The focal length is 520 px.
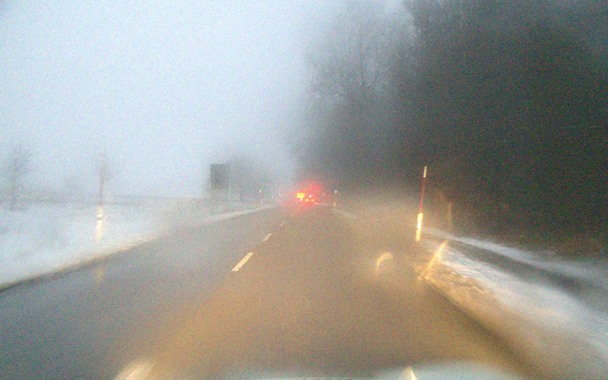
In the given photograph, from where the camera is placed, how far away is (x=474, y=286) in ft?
25.7

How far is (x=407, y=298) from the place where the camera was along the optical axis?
7.57 metres

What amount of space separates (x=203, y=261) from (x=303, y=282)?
3.13 metres

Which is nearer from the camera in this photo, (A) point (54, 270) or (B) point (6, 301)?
(B) point (6, 301)

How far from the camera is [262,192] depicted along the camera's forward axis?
209ft

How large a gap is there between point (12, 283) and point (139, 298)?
8.97 ft

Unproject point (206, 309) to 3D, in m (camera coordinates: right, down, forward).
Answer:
(-1.27, 1.49, 6.79)

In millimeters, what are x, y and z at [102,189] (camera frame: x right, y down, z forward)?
(-5535, -29, 14280)

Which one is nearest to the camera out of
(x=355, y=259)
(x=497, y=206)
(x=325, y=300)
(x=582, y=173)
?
(x=325, y=300)

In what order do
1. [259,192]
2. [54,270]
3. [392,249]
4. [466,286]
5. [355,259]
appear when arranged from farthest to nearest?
[259,192]
[392,249]
[355,259]
[54,270]
[466,286]

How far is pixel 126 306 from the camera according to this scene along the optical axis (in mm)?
6806

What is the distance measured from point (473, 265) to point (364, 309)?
17.5 ft

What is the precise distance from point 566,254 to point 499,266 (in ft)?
11.2

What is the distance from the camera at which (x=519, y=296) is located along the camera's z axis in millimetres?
7316

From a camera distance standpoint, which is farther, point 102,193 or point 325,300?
point 102,193

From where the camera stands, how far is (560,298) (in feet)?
25.5

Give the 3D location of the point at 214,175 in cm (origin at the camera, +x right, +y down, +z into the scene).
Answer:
(-716, -109, 4126)

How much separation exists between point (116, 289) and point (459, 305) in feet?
17.1

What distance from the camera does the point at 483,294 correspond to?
288 inches

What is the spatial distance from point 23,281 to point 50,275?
760 millimetres

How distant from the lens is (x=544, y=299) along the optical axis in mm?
7288

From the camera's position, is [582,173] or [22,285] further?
[582,173]

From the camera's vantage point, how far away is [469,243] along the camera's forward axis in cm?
1754
